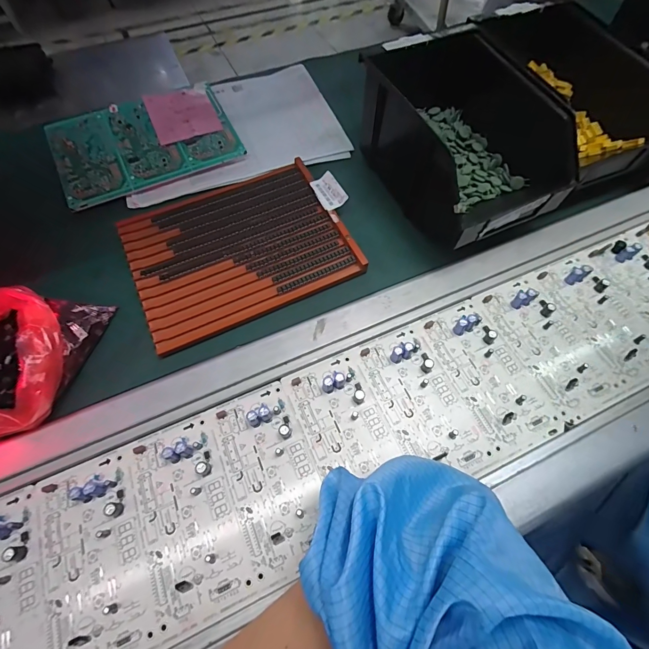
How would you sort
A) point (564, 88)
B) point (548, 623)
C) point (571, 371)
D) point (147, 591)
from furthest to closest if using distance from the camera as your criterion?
point (564, 88) → point (571, 371) → point (147, 591) → point (548, 623)

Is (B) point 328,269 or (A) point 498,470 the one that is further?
(B) point 328,269

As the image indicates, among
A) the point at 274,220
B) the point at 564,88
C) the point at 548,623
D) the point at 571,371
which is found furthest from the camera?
the point at 564,88

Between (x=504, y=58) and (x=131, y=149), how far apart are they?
448 mm

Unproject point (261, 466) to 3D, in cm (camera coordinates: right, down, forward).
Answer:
(-5.6, 12.6, 31.8)

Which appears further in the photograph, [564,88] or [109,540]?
[564,88]

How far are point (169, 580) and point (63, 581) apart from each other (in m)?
0.081

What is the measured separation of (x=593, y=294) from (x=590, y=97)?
0.269m

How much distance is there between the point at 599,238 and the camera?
1.394 feet

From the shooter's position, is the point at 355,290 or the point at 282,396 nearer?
the point at 282,396

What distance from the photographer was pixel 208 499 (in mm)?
305

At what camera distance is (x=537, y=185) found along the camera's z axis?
1.339 ft

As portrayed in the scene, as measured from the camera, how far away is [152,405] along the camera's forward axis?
1.099ft

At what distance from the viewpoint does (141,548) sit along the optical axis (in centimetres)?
28.7

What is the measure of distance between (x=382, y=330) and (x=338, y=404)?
0.301ft

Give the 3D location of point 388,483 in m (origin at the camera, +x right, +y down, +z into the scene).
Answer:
(0.040, 0.101, 0.225)

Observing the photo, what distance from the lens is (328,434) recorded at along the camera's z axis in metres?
0.332

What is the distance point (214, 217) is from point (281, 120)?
0.194 meters

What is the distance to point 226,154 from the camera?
46.3 cm

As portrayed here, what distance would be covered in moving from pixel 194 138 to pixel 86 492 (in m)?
0.418

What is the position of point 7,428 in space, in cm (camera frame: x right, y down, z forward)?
(-27.1, 8.9, 30.5)

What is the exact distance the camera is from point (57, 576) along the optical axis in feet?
0.910

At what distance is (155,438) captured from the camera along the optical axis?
329 millimetres
